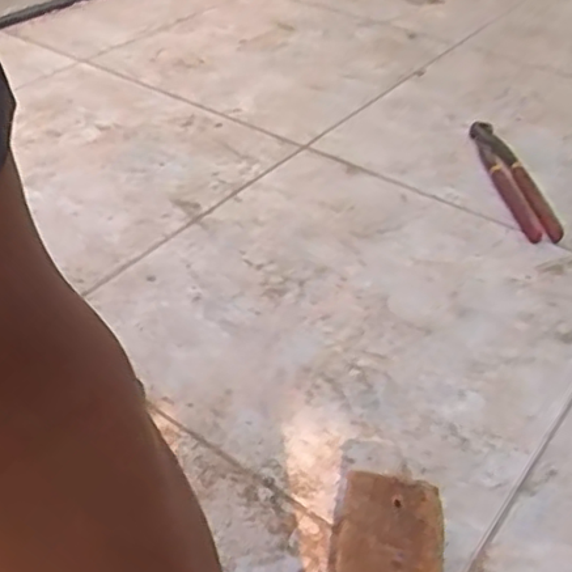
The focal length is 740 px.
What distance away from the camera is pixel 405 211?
2.607ft

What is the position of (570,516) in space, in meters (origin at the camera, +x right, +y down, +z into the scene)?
(0.195, 0.158, 0.518)

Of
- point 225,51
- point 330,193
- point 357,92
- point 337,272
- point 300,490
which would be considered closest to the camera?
point 300,490

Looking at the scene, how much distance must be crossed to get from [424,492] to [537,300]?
287 mm

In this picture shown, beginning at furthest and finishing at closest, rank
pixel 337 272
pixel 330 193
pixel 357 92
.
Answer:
pixel 357 92
pixel 330 193
pixel 337 272

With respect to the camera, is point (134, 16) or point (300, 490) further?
point (134, 16)

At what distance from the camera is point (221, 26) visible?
121.7 cm

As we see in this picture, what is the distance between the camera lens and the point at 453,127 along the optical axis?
95.4 cm

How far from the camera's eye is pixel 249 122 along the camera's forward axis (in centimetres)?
96.0

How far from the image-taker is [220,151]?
900 mm

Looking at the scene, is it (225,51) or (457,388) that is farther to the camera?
(225,51)

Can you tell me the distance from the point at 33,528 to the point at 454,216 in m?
0.66

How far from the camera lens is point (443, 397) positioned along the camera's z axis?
59.7 centimetres

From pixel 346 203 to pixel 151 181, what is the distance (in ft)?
0.73

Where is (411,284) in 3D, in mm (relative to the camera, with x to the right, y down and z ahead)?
(120, -1, 712)

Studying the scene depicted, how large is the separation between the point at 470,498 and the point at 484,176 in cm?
43.5

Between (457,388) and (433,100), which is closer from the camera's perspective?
(457,388)

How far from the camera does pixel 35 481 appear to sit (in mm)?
203

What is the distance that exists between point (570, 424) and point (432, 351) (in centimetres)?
12.1

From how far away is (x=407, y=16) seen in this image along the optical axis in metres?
1.38

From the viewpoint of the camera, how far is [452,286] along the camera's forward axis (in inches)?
27.93

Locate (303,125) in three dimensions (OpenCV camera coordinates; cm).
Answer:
(2.2, -21.0, 96.3)

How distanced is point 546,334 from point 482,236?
0.15 metres
